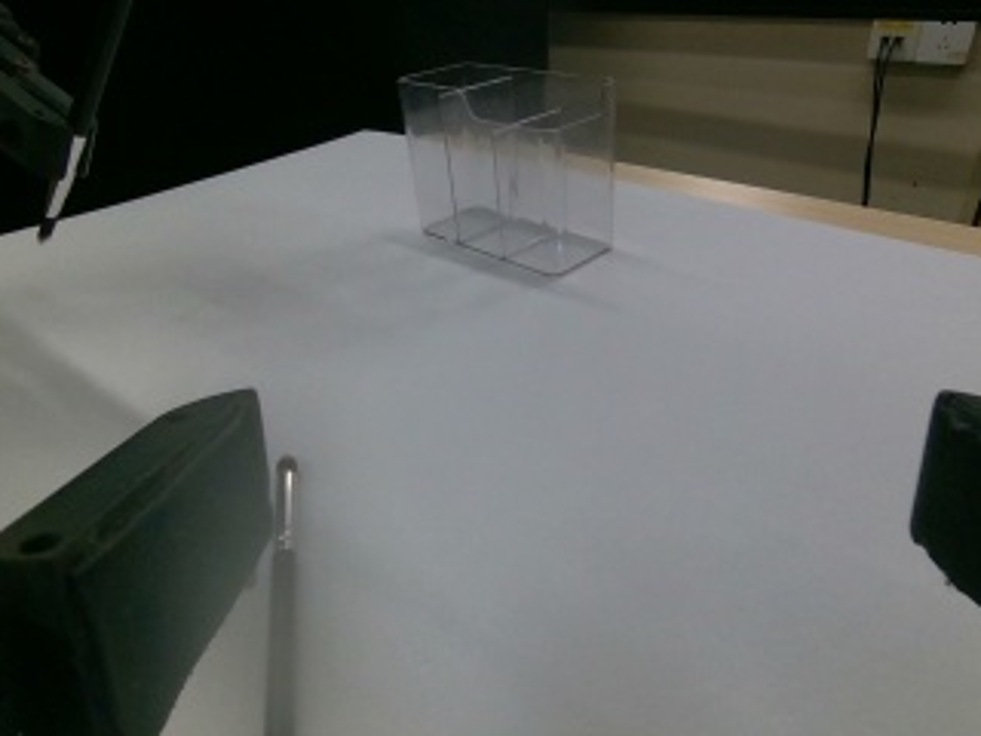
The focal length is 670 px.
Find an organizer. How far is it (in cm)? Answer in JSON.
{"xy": [510, 130], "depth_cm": 35.7}
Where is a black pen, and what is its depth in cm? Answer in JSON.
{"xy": [280, 633], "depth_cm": 20.0}
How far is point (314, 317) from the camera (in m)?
0.368
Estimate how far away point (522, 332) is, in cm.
34.0
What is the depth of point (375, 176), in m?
0.574
